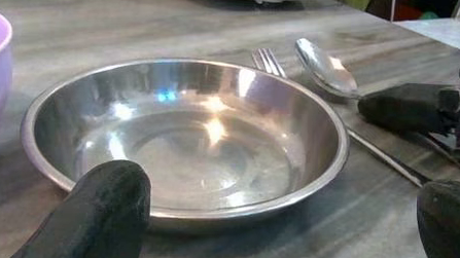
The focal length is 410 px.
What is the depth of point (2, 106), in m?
0.19
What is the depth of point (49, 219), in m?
0.07
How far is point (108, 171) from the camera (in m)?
0.09
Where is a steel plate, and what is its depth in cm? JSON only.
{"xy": [190, 138], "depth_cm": 25.2}
